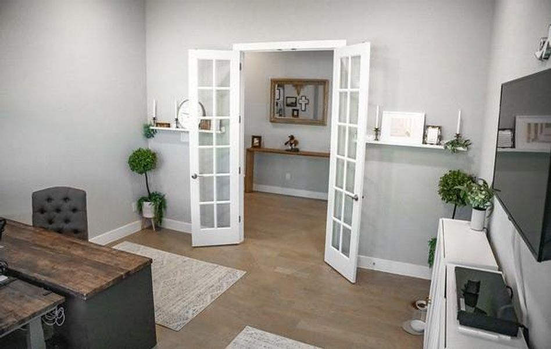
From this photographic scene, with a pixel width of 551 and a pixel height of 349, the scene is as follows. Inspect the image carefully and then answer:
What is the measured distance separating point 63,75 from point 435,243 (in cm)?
413

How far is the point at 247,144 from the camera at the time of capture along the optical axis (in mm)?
7352

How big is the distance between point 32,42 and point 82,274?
256cm

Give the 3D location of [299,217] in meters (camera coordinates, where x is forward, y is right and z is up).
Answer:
(5.92, 0.38, -0.68)

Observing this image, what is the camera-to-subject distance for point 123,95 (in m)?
4.61

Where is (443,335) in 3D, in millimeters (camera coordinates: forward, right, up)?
(1593, 717, -687)

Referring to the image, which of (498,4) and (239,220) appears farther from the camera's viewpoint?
(239,220)

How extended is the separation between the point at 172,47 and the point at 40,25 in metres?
1.49

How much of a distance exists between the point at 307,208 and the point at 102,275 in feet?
14.6

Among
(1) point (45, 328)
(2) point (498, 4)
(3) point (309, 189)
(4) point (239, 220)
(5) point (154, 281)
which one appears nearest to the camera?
(1) point (45, 328)

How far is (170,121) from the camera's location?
16.1 ft

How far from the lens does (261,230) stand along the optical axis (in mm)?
5262

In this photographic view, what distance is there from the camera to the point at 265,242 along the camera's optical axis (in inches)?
188

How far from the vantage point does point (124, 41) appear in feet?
14.9

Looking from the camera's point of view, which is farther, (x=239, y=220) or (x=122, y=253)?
(x=239, y=220)

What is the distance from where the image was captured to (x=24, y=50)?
11.5 feet

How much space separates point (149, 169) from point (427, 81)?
11.0 ft

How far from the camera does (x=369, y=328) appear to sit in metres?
3.00

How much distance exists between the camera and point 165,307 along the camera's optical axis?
3.21 meters

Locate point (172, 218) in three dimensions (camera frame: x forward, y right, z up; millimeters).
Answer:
(5117, -1417, -611)

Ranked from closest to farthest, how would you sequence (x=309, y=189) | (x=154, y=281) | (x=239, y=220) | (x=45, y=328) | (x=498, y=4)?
(x=45, y=328)
(x=498, y=4)
(x=154, y=281)
(x=239, y=220)
(x=309, y=189)

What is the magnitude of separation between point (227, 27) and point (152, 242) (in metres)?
2.77

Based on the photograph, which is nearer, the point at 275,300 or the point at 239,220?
the point at 275,300
